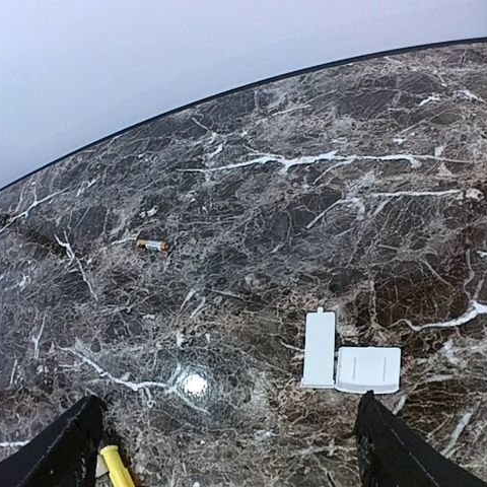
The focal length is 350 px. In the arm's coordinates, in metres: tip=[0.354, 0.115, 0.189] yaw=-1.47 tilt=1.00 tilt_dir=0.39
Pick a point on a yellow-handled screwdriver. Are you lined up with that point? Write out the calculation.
Yellow-handled screwdriver: pixel (119, 474)
Where the gripper would land, going straight down: (328, 412)
Error right in the picture ≈ -0.193 m
Error up in the picture ≈ -0.062 m
Picture right, in the arm's axes = (cos(yaw), sin(yaw)) = (cos(-1.47), sin(-1.47)) = (0.101, -0.995)
Picture up, in the arm's axes = (-sin(yaw), cos(yaw)) = (0.995, 0.101)
Move = error right × picture right + error up × picture up = -0.193 × (0.101, -0.995) + (-0.062) × (0.995, 0.101) = (-0.081, 0.186) m
Goal = tip + move = (0.354, 0.115) + (-0.081, 0.186) = (0.273, 0.301) m
Length of the move = √((-0.081)² + 0.186²) = 0.203 m
Lined up (within 0.02 m)? 0.203 ≥ 0.02, so no
